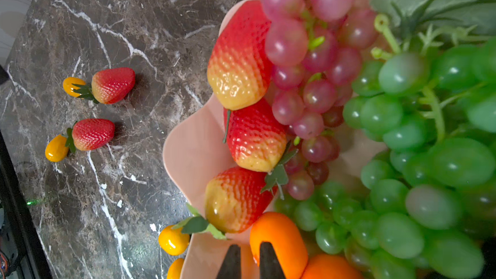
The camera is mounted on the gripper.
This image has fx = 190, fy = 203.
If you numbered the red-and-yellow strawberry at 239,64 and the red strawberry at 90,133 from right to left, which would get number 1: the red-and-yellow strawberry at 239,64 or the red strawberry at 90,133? the red-and-yellow strawberry
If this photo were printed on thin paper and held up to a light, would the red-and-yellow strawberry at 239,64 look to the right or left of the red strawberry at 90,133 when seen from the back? left
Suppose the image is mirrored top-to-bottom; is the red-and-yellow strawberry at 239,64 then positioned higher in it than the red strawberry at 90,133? no
